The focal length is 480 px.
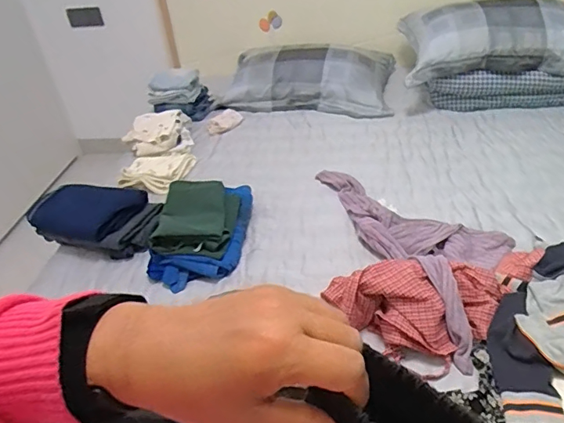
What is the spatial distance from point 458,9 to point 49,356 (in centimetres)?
193.0

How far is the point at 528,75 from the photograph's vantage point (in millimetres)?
1719

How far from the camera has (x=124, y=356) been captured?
239 mm

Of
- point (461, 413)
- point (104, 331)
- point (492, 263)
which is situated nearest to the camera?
point (461, 413)

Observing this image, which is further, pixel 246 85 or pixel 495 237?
pixel 246 85

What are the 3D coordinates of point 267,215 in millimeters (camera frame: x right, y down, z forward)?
(-43, 13, 1432)

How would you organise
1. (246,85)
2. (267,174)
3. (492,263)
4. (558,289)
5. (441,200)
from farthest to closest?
(246,85)
(267,174)
(441,200)
(492,263)
(558,289)

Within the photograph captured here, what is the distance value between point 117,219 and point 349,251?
63.8cm

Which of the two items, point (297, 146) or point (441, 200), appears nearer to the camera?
point (441, 200)

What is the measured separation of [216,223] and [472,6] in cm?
131.8

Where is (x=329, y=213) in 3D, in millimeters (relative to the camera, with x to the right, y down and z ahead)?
(139, 6, 1384)

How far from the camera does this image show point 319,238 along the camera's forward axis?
1295mm

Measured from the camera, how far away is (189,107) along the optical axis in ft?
6.52

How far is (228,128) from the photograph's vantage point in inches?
74.05

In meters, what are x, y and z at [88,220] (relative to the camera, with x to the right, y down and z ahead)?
(-0.559, 0.026, 1.409)

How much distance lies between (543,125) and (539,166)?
0.30 metres

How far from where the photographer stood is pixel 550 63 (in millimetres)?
1695

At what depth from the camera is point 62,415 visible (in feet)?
0.80

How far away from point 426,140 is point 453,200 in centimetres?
37.8

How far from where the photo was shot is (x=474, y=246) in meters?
1.17

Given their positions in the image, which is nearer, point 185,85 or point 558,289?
point 558,289

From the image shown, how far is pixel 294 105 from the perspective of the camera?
196.2 cm

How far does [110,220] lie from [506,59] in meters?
1.46
